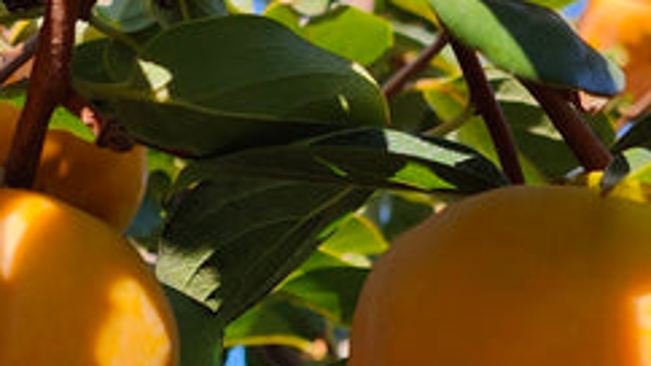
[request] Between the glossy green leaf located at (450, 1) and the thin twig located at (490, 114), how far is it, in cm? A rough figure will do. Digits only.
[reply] 6
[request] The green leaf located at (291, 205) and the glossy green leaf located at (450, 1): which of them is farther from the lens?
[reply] green leaf
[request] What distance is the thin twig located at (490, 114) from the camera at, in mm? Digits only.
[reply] 440
